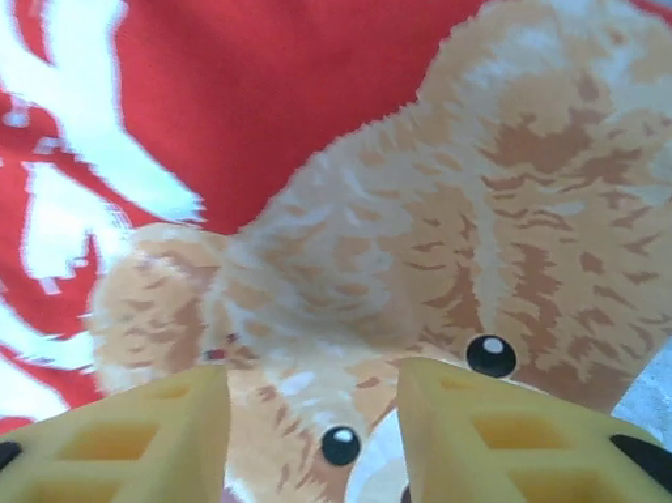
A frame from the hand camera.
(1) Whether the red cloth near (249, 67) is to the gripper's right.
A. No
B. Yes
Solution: A
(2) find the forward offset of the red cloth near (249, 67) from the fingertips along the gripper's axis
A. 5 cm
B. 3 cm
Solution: B
